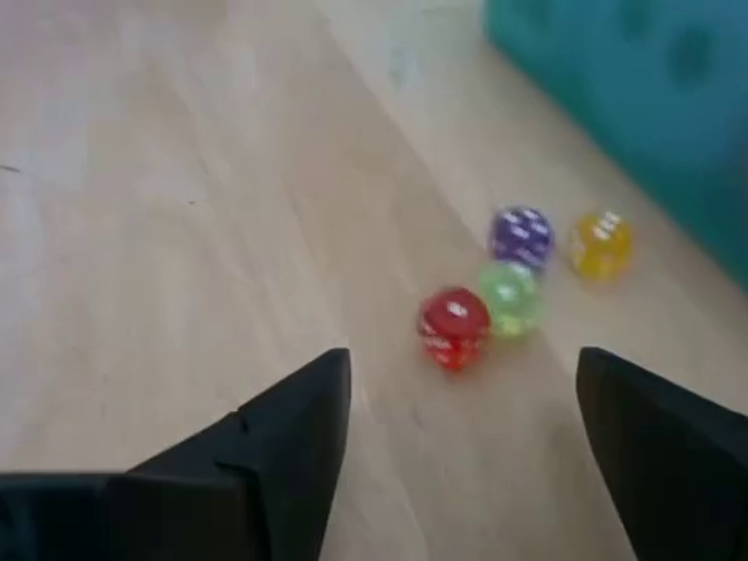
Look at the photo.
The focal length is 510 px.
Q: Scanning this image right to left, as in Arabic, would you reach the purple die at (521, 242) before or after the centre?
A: Before
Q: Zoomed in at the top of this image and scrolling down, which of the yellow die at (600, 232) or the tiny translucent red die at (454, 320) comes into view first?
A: The yellow die
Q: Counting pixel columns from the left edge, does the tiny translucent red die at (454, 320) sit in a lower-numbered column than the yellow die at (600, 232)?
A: Yes
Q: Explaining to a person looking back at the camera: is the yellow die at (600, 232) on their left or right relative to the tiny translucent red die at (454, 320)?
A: Left
